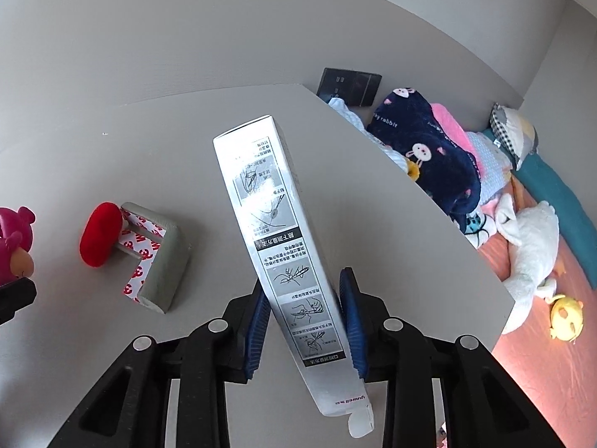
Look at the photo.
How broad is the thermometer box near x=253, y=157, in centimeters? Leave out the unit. 2.5
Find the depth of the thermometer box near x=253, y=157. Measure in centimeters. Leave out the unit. 9.4
